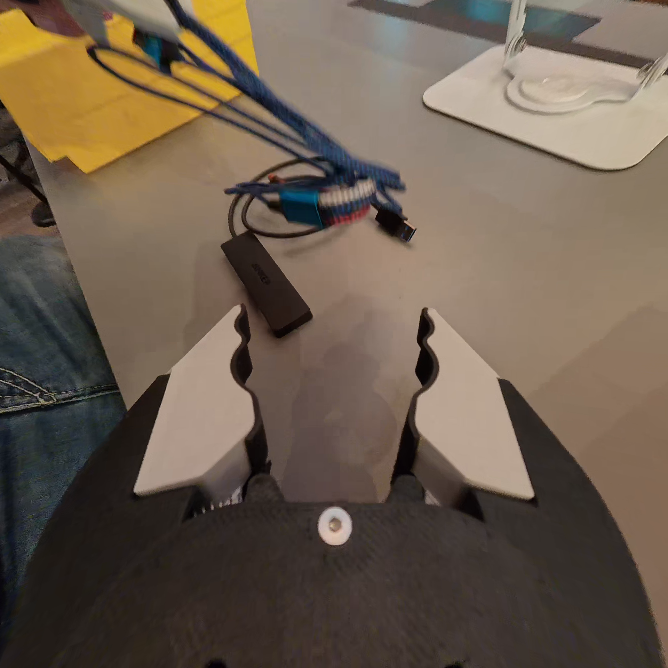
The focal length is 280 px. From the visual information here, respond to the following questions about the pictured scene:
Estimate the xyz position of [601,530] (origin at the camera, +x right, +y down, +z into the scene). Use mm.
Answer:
(51, 37, 53)

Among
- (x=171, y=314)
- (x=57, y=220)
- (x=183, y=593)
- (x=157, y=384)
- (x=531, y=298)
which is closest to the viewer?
(x=183, y=593)

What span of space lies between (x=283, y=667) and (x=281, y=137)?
40.6 cm

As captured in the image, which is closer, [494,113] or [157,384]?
[157,384]

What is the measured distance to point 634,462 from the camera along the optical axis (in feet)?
0.478

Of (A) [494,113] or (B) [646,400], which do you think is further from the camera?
(A) [494,113]

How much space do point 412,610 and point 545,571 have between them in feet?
0.084

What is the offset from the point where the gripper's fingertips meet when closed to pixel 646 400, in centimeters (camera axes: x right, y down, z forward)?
(17.5, 5.3, 0.5)

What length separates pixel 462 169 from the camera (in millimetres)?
266

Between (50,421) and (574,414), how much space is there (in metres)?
0.364

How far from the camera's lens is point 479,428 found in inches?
2.84

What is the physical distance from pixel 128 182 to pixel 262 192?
0.921ft

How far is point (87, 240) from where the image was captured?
288 mm

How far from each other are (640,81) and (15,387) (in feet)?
2.109

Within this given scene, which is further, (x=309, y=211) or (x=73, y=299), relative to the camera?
(x=73, y=299)

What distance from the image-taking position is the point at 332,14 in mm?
495

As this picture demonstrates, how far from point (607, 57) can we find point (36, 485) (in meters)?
0.687

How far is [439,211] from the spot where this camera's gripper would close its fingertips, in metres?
0.161

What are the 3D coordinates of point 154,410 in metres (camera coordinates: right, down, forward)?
(-0.049, 0.021, 0.076)

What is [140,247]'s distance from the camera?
273 millimetres

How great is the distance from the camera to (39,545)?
50 mm

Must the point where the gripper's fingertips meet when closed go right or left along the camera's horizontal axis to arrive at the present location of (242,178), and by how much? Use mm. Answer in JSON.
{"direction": "left", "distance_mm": 100}

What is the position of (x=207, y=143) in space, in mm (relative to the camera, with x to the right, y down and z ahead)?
(-157, -235, 346)

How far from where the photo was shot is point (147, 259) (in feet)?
0.865

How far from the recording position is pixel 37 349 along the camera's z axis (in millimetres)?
246

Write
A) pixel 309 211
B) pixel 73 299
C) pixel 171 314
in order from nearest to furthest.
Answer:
1. pixel 309 211
2. pixel 171 314
3. pixel 73 299

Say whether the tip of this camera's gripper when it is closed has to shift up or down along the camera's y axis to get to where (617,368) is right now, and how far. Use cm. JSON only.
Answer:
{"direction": "down", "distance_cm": 3.6}
